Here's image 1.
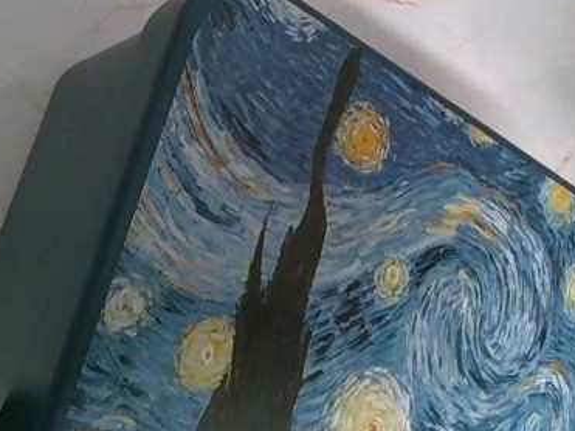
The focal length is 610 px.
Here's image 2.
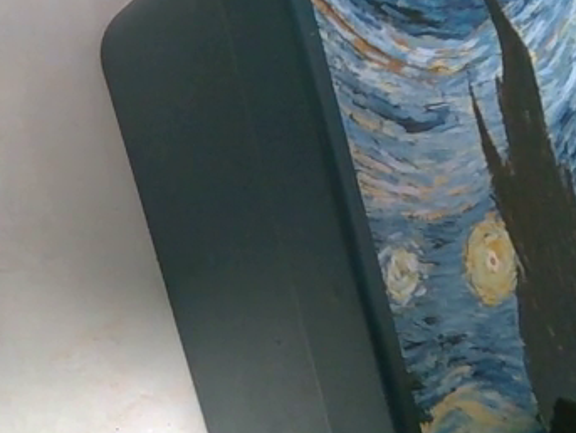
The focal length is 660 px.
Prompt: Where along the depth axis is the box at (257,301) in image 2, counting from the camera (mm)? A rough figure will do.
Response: 105 mm

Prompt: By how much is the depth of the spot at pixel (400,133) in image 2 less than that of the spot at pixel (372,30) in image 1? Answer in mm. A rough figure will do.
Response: 129 mm

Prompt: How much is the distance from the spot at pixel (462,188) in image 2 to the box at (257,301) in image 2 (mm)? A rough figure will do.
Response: 36 mm

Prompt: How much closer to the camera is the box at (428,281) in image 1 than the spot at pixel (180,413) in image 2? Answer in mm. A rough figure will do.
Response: 20 mm

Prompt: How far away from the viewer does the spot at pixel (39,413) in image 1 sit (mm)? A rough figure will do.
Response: 81 mm

